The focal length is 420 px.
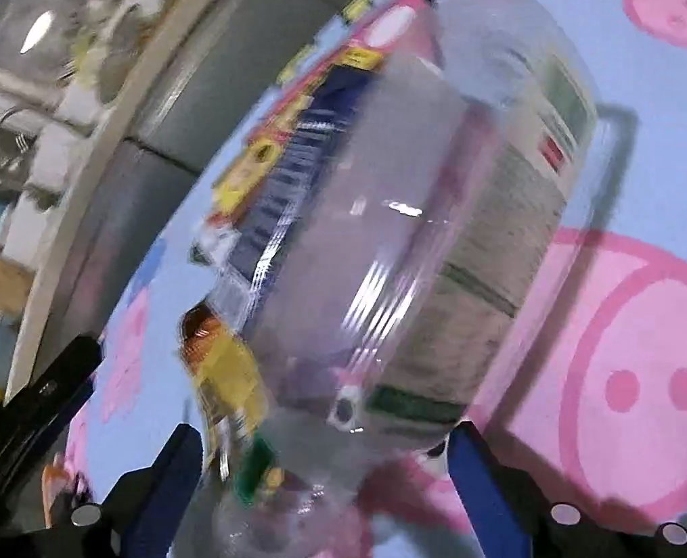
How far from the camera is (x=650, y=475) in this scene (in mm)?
79

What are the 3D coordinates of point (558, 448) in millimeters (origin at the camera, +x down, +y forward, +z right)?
(47, 102, 63)

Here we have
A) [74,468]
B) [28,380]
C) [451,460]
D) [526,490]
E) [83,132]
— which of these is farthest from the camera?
[83,132]

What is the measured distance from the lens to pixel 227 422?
0.203 meters

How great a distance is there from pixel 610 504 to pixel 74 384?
0.666ft

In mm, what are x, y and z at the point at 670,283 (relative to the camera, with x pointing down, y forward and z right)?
(-2, 92, 94)

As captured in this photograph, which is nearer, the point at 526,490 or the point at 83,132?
the point at 526,490

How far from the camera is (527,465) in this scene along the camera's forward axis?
0.107 meters

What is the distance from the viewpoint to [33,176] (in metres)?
0.933

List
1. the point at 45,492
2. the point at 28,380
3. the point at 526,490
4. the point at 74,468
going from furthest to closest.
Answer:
the point at 28,380, the point at 74,468, the point at 45,492, the point at 526,490

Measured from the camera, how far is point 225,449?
0.205 m

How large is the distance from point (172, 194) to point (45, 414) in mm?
605

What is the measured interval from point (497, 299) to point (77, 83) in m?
1.217

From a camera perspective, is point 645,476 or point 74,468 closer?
point 645,476

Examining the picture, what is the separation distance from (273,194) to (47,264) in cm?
68.8

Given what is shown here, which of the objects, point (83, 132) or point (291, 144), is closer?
point (291, 144)

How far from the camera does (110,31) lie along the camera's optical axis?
84.6 centimetres

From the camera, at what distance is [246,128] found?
371 mm

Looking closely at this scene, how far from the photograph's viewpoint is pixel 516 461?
0.110 metres

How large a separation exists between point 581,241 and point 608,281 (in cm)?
1.6

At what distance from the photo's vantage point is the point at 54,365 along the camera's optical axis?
0.152 m

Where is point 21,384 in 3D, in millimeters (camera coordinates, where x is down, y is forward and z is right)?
(210, 691, -706)
